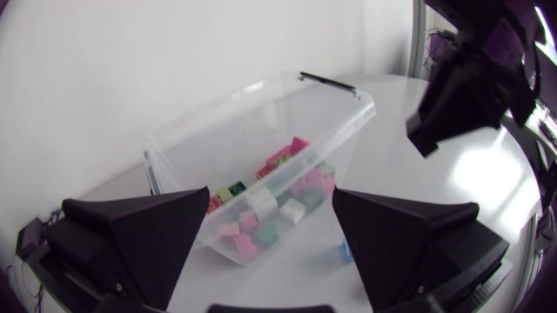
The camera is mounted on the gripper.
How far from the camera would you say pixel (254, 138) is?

0.356m

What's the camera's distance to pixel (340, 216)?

0.093m

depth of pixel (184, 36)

0.408m

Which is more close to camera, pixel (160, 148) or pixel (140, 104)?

Pixel (160, 148)

